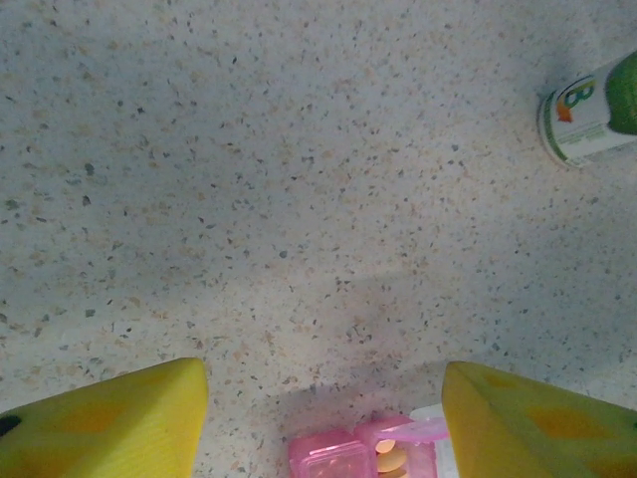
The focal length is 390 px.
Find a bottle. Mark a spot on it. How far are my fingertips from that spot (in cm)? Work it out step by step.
Where the fingertips would meet: pixel (323, 380), depth ≈ 9.3 cm
Bottle: pixel (587, 117), depth ≈ 20.1 cm
Forward = object depth - fingertip depth = 20.1 - 9.3 = 10.8 cm
Right of the fingertips ≈ 14.0 cm
Down from the fingertips ≈ -9.8 cm
Distance = √(forward² + right² + down²) = √(10.8² + 14.0² + (-9.8)²) = 20.2 cm
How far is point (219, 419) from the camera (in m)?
0.147
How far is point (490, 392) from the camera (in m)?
0.072
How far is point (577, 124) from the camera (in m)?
0.206
